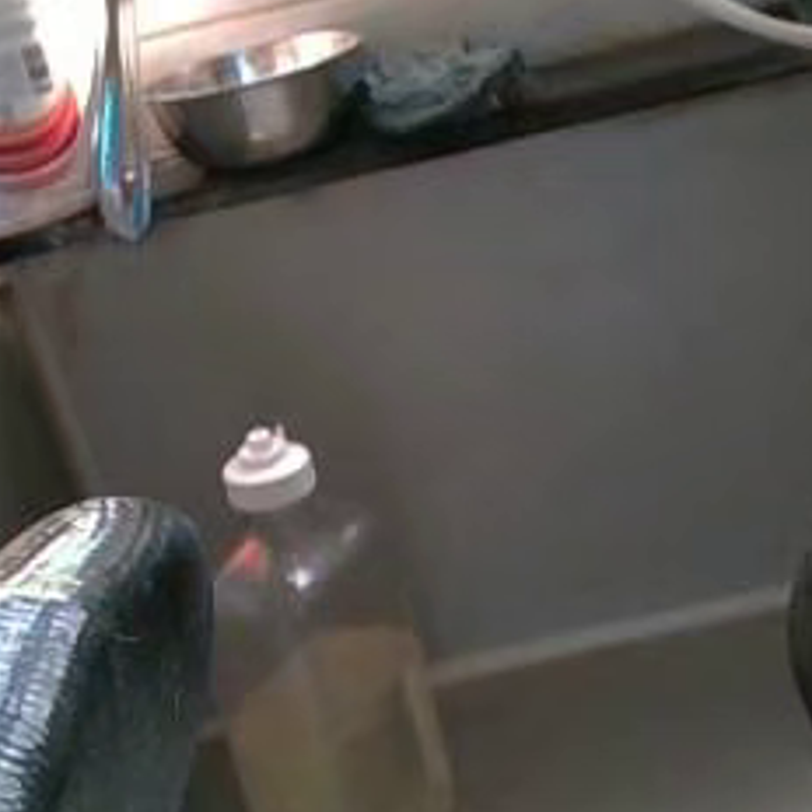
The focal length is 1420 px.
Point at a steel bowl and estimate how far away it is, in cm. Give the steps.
Position in the image: (260, 103)
Edge pixels: (165, 132), (353, 79)
Size in pixels = √((353 - 165)² + (132 - 79)²) = 195 px
Physical size ≈ 7.0 cm
Distance from the camera = focal length × physical size / size in pixels = 1420 × 7.0 / 195 = 51.0 cm
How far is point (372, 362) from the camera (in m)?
0.540
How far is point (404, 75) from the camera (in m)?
0.515
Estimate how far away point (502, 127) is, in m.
0.505
